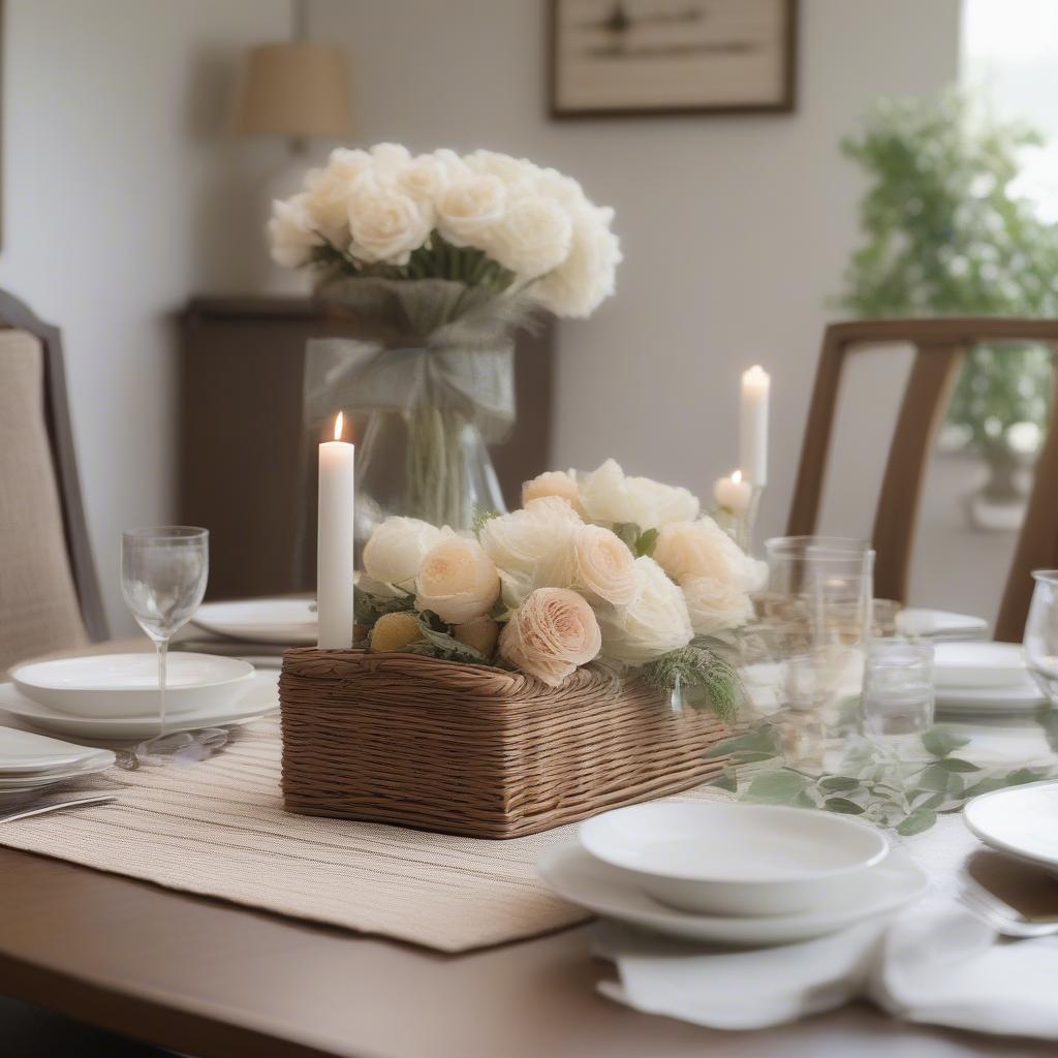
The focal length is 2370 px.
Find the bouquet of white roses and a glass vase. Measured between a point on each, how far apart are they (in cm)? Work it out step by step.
Bouquet of white roses: at (569, 584), depth ≈ 185.0 cm
Glass vase: at (414, 399), depth ≈ 246.7 cm
Difference in the image plane ≈ 23.3 cm
Depth difference = 246.7 − 185.0 = 61.7 cm
Distance = √(difference in the image plane² + depth difference²) = √(23.3² + 61.7²) = 66.0 cm
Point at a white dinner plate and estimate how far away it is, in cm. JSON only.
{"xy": [725, 929], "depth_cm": 151.2}
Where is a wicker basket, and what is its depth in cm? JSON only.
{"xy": [476, 743], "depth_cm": 178.1}
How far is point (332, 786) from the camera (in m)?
1.851
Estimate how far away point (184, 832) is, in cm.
180.8
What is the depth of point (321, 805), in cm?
185.5
